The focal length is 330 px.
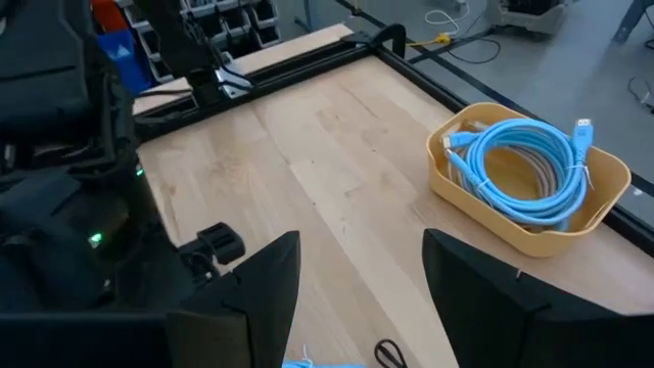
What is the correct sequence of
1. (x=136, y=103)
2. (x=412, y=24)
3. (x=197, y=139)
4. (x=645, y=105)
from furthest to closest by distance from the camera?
(x=412, y=24), (x=645, y=105), (x=136, y=103), (x=197, y=139)

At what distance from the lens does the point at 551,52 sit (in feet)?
7.166

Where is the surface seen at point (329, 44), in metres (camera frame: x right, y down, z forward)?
(0.004, -0.320, 0.743)

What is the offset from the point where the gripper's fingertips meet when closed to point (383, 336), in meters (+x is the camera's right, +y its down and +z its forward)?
(0.050, 0.144, 0.244)

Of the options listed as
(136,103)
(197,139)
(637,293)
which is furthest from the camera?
(136,103)

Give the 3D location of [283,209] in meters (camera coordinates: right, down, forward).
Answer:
(-0.064, 0.033, 0.480)

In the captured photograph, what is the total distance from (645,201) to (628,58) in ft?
4.032

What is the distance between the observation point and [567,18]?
8.026 feet

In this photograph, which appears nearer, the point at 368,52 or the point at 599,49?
the point at 368,52

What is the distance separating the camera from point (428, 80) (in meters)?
0.621

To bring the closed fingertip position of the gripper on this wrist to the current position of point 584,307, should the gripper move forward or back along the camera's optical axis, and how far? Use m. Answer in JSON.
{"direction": "back", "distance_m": 0.051}

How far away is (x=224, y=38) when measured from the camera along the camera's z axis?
206.0cm

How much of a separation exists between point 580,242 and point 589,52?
2431 millimetres

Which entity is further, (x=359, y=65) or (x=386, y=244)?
(x=359, y=65)

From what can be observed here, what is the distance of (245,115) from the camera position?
63.8 cm

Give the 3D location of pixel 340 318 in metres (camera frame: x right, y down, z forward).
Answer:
(0.015, 0.149, 0.371)

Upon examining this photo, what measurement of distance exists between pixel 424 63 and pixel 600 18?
1.401 meters

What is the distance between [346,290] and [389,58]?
50.1 centimetres

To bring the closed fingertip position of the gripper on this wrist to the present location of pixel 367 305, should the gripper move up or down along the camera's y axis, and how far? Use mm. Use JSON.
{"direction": "down", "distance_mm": 118}

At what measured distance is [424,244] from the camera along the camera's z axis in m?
0.105

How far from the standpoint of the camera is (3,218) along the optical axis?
161mm

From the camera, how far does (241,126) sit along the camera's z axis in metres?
0.615

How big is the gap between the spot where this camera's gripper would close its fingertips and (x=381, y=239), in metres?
0.331

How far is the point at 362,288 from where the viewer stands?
0.391 meters

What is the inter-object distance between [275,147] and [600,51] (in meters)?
2.577
